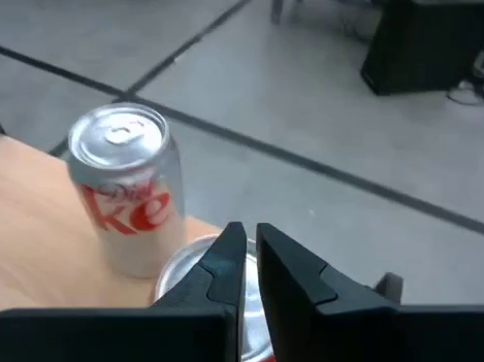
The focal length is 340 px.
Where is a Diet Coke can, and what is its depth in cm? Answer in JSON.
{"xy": [125, 168], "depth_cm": 17.6}
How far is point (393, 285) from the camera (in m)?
0.233
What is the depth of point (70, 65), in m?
2.188
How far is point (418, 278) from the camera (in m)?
1.343
